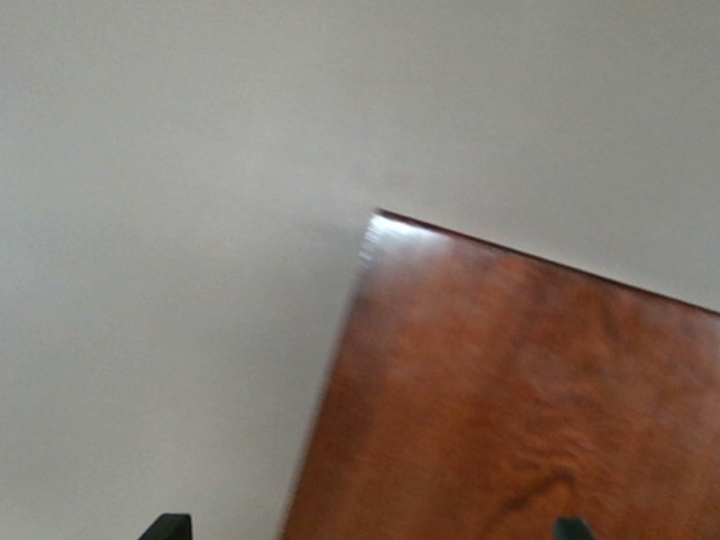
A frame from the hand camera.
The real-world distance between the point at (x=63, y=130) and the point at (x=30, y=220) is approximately 4.3 inches.
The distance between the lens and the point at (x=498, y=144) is 22.4 inches.
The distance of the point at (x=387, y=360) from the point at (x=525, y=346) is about 3.3 inches.
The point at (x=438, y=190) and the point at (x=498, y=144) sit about 2.7 inches from each other.
